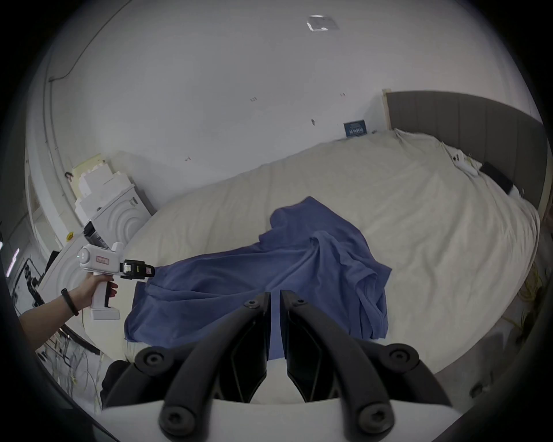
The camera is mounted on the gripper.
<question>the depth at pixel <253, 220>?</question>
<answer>About 0.507 m</answer>
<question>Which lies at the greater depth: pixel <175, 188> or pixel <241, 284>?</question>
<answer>Pixel <175, 188></answer>
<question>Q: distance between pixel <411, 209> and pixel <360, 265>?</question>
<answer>About 0.233 m</answer>
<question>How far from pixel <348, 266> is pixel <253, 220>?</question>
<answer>About 0.330 m</answer>
